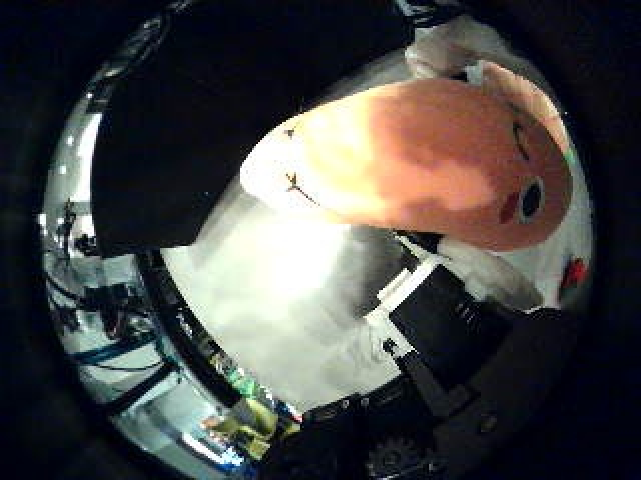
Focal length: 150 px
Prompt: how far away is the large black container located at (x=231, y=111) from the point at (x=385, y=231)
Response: Just about 5.6 inches.

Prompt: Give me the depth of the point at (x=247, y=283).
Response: Somewhere near 5.9 inches.

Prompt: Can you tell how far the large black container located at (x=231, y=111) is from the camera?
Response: 3.0 inches or so.

